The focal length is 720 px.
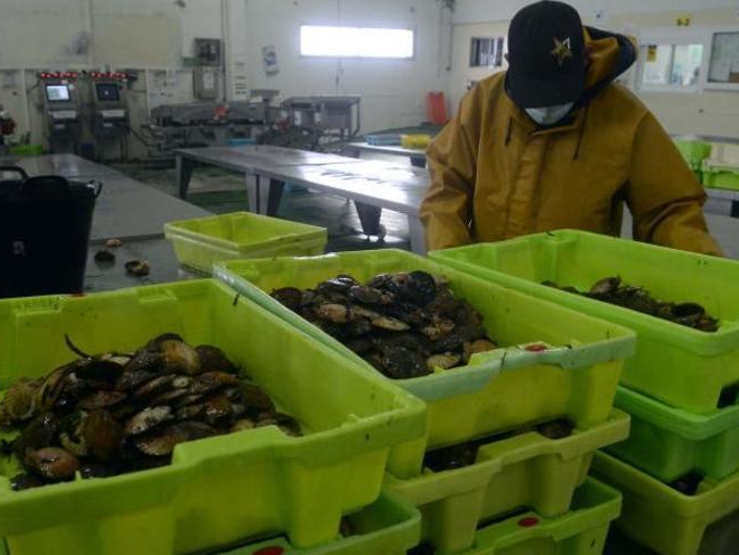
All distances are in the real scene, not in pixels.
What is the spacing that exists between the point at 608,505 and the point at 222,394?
0.58 meters

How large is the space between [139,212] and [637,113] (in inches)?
93.3

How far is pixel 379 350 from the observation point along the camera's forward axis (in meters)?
1.08

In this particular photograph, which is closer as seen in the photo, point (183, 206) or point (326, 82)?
point (183, 206)

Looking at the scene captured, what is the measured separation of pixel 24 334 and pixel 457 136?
133 centimetres

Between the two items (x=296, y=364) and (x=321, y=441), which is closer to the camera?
(x=321, y=441)

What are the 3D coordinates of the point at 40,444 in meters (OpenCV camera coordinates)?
(-0.42, 0.21, 0.91)

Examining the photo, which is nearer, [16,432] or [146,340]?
[16,432]

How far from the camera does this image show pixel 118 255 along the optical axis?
263 cm

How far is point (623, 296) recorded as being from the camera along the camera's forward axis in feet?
4.61

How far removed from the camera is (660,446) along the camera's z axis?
1120 mm

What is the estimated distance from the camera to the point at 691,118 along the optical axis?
9046mm

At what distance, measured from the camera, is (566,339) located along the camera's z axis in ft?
3.71

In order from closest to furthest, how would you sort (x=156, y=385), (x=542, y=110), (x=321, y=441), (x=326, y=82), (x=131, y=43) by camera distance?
1. (x=321, y=441)
2. (x=156, y=385)
3. (x=542, y=110)
4. (x=131, y=43)
5. (x=326, y=82)

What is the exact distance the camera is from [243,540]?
2.55 feet

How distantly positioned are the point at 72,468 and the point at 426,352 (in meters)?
0.53

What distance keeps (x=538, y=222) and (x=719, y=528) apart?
95cm

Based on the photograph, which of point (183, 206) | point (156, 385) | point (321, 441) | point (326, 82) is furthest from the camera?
point (326, 82)

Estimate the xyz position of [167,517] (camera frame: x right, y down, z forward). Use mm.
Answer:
(-193, 229, 683)

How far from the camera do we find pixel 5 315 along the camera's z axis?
1171 millimetres

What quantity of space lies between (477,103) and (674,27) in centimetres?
823

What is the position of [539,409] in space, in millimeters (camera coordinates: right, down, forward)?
(238, 186, 1031)

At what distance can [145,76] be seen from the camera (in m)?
9.89
